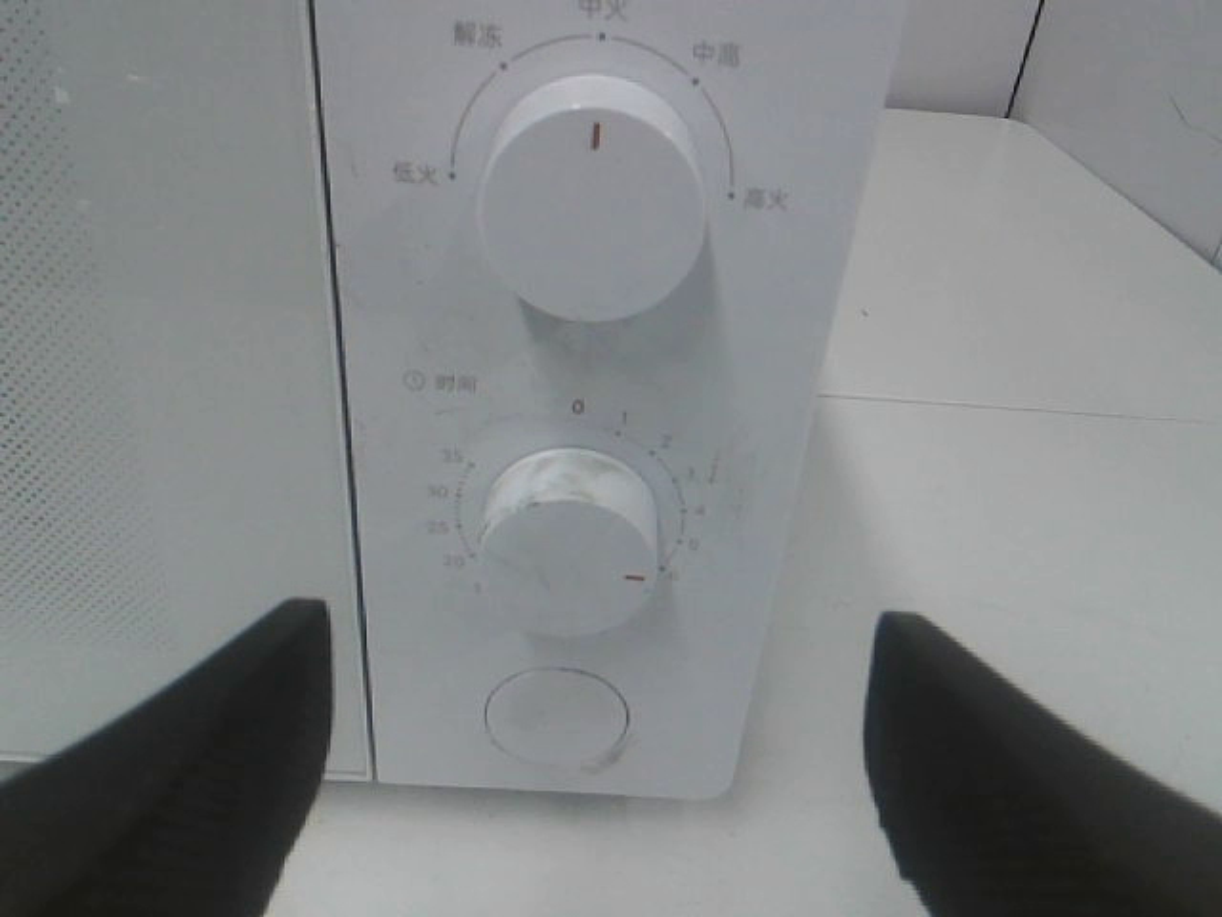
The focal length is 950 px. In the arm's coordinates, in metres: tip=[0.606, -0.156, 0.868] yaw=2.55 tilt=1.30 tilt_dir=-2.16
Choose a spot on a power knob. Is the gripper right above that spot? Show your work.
Power knob: pixel (589, 197)
Going straight down, the gripper lands: below the image
Offset right in the image ~ -0.004 m
Offset up in the image ~ 0.063 m
Image right, in the arm's axes = (cos(yaw), sin(yaw)) = (cos(2.55), sin(2.55)) = (-0.830, 0.558)
Image up, in the arm's axes = (-sin(yaw), cos(yaw)) = (-0.558, -0.830)
Move = offset right * image right + offset up * image up = -0.004 * (-0.830, 0.558) + 0.063 * (-0.558, -0.830) = (-0.032, -0.055) m
Target = tip + move = (0.606, -0.156) + (-0.032, -0.055) = (0.574, -0.211) m
Distance to move = sqrt((-0.032)**2 + (-0.055)**2) = 0.064 m
Lined up (within 0.02 m)? 0.064 >= 0.02, so no
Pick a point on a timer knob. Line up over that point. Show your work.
Timer knob: pixel (568, 541)
Going straight down, the gripper lands: below the image
Offset right in the image ~ -0.007 m
Offset up in the image ~ 0.057 m
Image right, in the arm's axes = (cos(yaw), sin(yaw)) = (cos(2.55), sin(2.55)) = (-0.830, 0.558)
Image up, in the arm's axes = (-sin(yaw), cos(yaw)) = (-0.558, -0.830)
Move = offset right * image right + offset up * image up = -0.007 * (-0.830, 0.558) + 0.057 * (-0.558, -0.830) = (-0.026, -0.051) m
Target = tip + move = (0.606, -0.156) + (-0.026, -0.051) = (0.580, -0.207) m
Distance to move = sqrt((-0.026)**2 + (-0.051)**2) = 0.057 m
Lined up already (within 0.02 m)? 0.057 >= 0.02, so no
